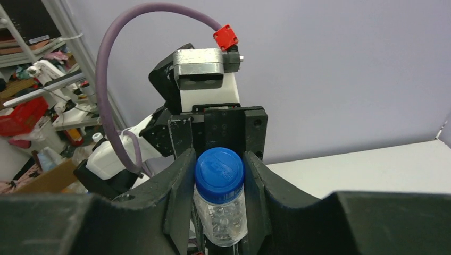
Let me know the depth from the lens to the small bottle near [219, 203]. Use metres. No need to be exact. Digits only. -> 0.13
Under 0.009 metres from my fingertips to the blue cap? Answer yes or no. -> no
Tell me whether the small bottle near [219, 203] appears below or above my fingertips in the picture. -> below
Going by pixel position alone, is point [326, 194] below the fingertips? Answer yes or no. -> yes
